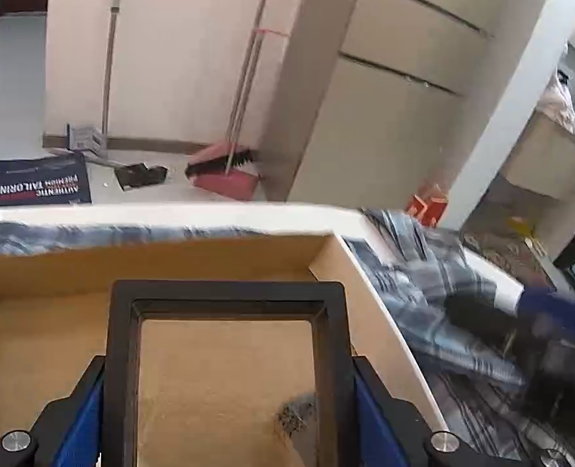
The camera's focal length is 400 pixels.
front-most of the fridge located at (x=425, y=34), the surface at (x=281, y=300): surface at (x=281, y=300)
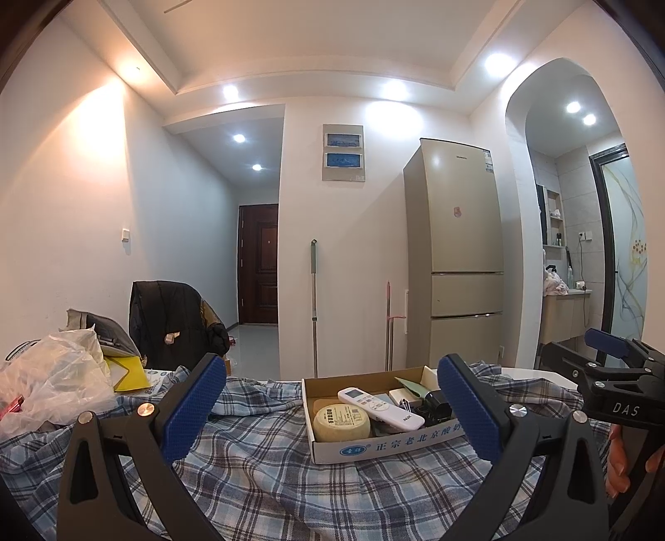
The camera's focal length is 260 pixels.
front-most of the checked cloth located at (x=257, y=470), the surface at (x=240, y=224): checked cloth located at (x=257, y=470)
